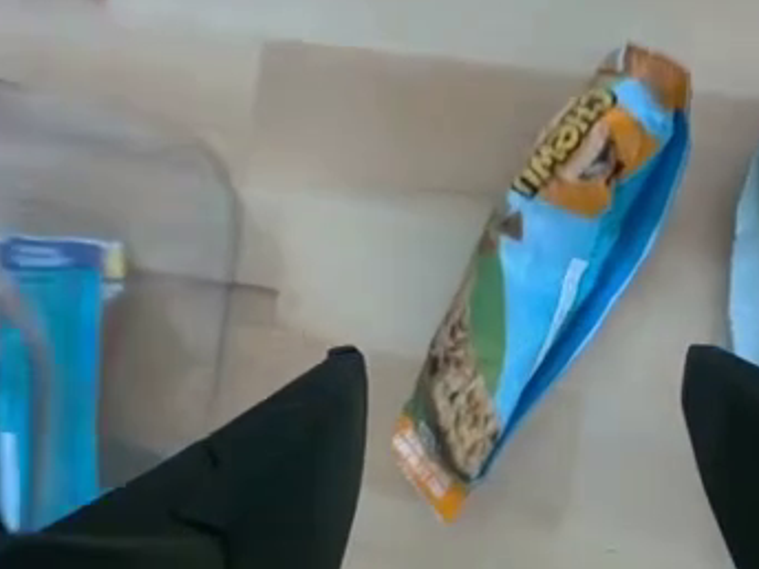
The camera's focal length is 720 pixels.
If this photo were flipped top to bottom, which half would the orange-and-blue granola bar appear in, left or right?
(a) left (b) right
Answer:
(b) right
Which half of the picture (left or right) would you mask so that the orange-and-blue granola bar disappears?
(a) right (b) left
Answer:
(a) right
